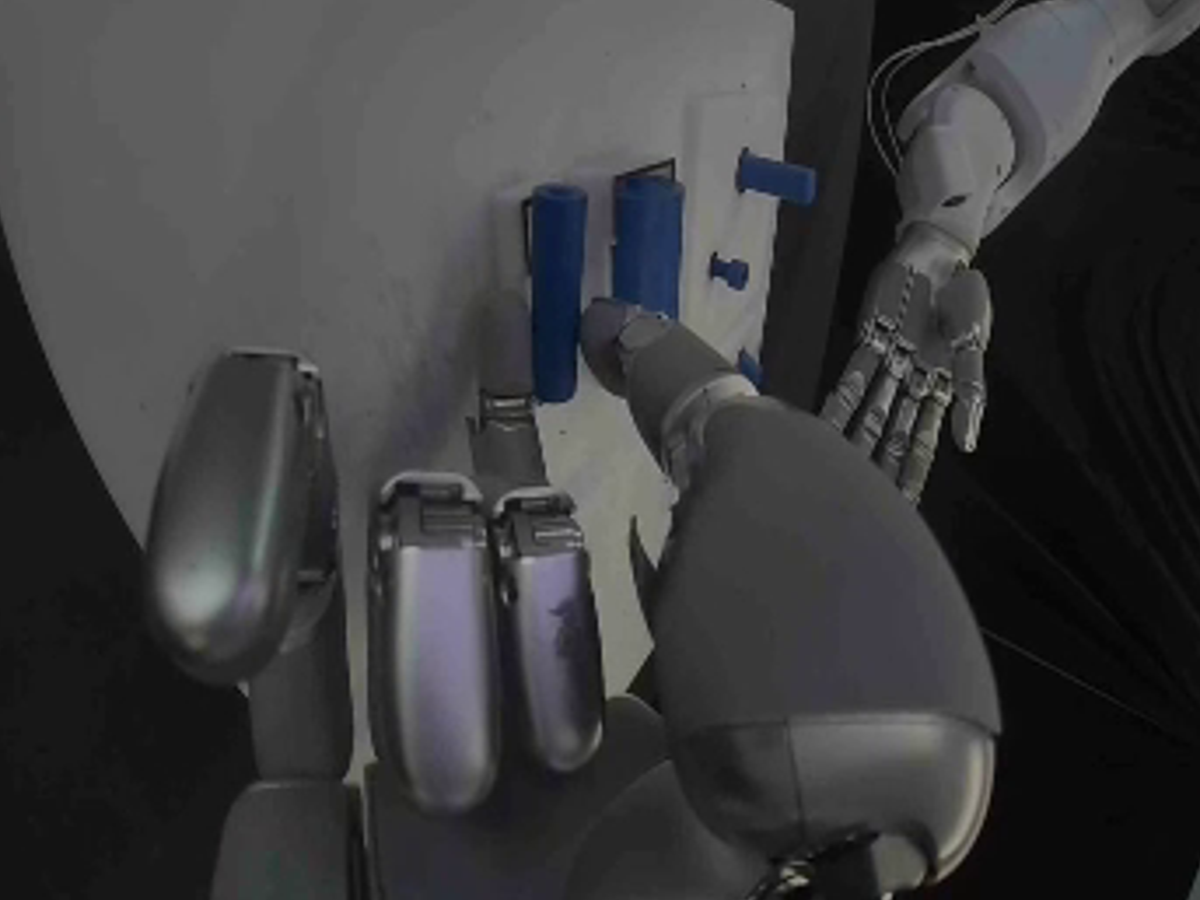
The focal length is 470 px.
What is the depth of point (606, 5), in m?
0.153
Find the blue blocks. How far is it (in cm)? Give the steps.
Pixel: (645, 239)
Endpoints: (613, 239), (680, 239)
Apparent size = 680 − 613 = 67 px
True size ≈ 2.5 cm
Depth = focal length × true size ÷ apparent size = 470 × 2.5 ÷ 67 = 17.5 cm
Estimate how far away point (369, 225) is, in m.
0.111
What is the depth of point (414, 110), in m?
0.111
